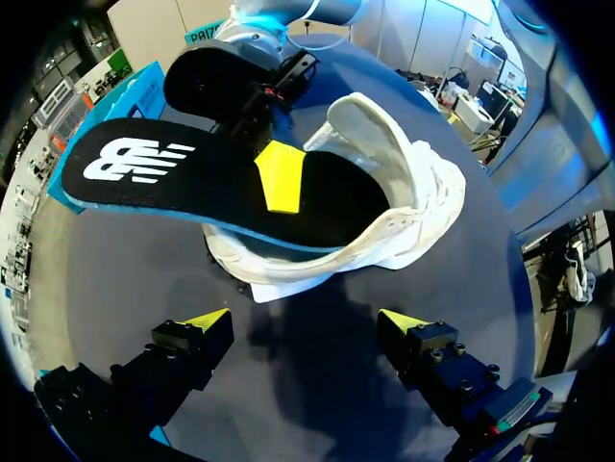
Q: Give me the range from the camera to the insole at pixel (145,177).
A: 65 mm from the camera.
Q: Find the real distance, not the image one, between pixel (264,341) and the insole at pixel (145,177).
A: Somewhere around 185 mm.
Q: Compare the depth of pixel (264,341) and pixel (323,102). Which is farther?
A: It's pixel (323,102).
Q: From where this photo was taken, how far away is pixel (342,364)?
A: It's roughly 177 mm from the lens.
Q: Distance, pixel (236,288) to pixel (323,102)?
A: The distance is about 341 mm.
